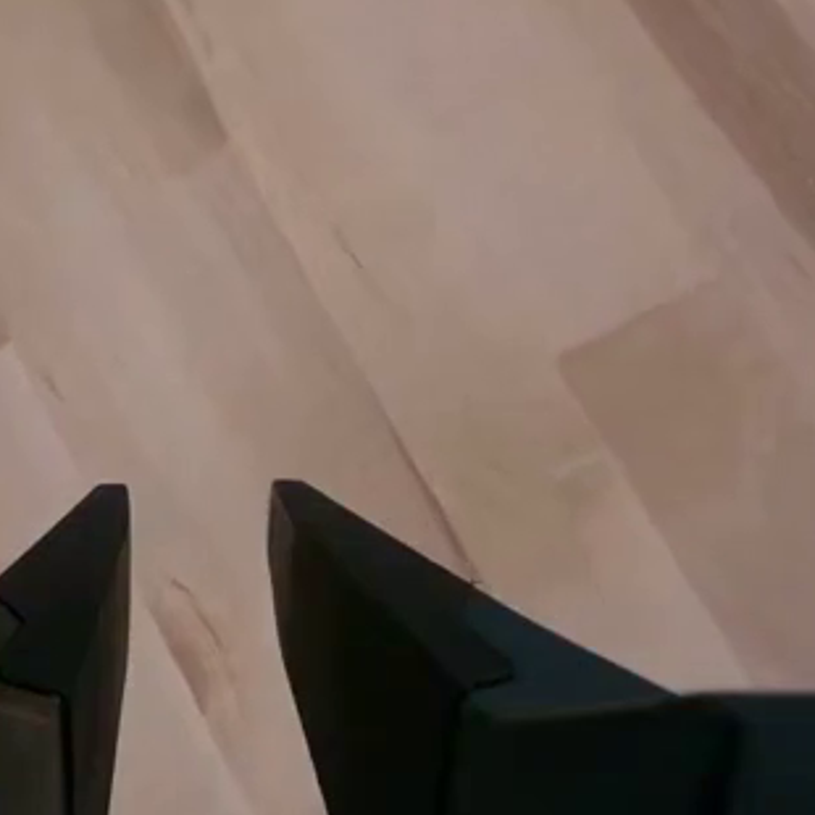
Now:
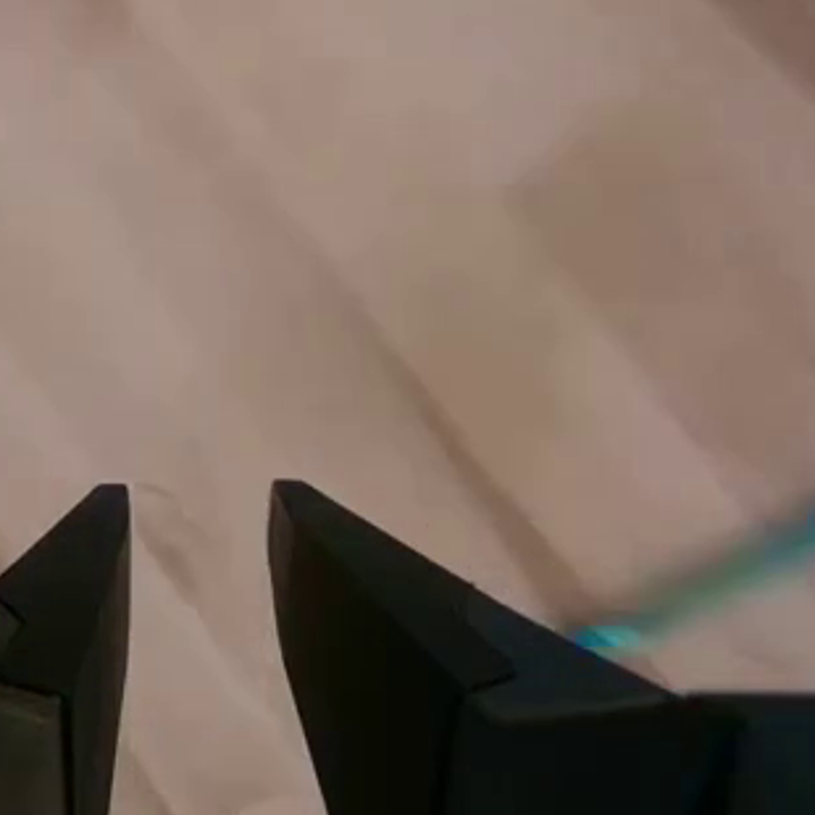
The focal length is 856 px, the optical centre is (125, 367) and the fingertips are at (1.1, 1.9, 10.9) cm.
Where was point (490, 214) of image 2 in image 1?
[535, 373]
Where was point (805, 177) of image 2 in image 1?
out of view
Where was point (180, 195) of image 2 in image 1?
[240, 304]
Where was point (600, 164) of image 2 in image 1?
[648, 343]
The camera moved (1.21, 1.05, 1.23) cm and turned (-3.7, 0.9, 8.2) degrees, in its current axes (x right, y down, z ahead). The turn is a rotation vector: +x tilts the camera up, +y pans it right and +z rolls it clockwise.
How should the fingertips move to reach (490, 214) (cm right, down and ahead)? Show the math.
In image 1: (535, 373)
Lens distortion: small
Corrected for the turn = (535, 373) rotated by (3.7, -0.9, -8.2) degrees = (513, 261)
Shift in y = 261 - 214 = 47 px
Pixels from centre = 261 - 367 = -106 px
Depth = (focal length · move down - pixels from centre · move ahead) / shift = (856 · 1.05 - (-106) · 1.23) / 47 = (898.8 - (-130.38)) / 47 = 1029.18 / 47 = 21.9 cm
Right of the camera = (x - centre x) · depth / focal length = (490 - 125) · 21.9 / 856 = 9.3 cm
Down from the camera = (y - centre y) · depth / focal length = (214 - 367) · 21.9 / 856 = -3.9 cm
From the fingertips = (right, down, depth) - fingertips = (9.3, -3.9, 21.9) - (1.1, 1.9, 10.9) = (8.2, -5.8, 11.0) cm
If I closed now, would that point be between the fingertips? no
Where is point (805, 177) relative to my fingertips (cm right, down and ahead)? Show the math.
In image 1: out of view, so can't triangulate
Depth by eye ≈ 20.7 cm
Right of the camera ≈ 16.7 cm
Down from the camera ≈ -4.7 cm
From the fingertips = (right, down, depth) - fingertips = (16.7, -4.7, 20.7) - (1.1, 1.9, 10.9) = (15.6, -6.6, 9.8) cm
If I closed now, would that point be between the fingertips? no
